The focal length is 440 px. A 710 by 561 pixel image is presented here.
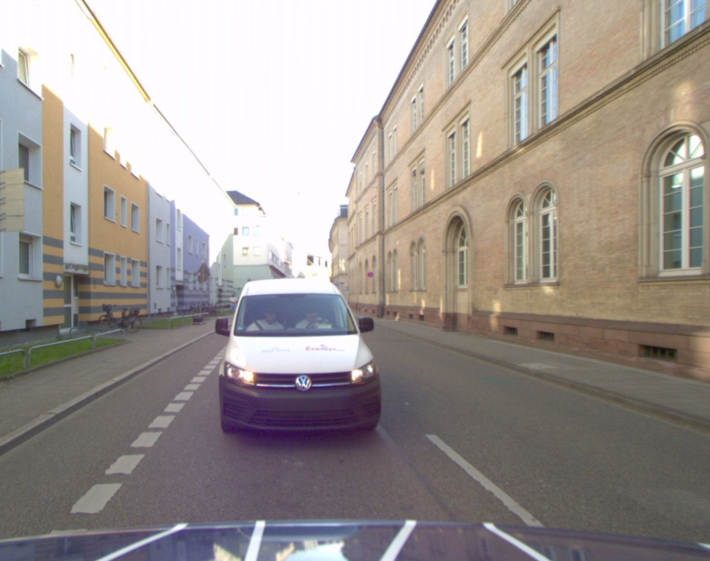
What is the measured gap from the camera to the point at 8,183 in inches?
235

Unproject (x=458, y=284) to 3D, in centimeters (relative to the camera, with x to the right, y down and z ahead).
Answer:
(412, 21, 2050)

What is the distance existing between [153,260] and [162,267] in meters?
1.97

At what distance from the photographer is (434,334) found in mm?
19164

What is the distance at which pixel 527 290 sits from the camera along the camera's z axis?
46.4 ft

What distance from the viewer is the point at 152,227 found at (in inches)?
900

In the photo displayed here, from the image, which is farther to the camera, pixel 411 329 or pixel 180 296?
pixel 180 296

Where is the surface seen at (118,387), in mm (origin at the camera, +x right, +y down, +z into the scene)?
(-4297, 1931, 7252)

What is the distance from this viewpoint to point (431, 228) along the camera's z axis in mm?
22562

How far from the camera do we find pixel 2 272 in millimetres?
9852

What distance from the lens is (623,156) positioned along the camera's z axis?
10.7 meters

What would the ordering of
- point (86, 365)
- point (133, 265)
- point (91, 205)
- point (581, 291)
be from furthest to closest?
point (133, 265)
point (91, 205)
point (581, 291)
point (86, 365)

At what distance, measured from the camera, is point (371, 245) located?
35.4 metres

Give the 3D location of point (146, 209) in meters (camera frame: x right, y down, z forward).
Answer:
(-11.23, -3.85, 22.11)

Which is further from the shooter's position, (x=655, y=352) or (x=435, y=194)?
(x=435, y=194)

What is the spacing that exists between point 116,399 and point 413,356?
8302 mm

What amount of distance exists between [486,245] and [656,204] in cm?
701

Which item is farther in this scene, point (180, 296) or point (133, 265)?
point (180, 296)

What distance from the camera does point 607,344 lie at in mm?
10938

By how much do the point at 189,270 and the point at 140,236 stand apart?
940 cm

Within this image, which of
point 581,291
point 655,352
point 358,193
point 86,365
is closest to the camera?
point 86,365

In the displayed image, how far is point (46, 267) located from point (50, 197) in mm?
2227

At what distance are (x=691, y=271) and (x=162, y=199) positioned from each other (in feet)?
77.5
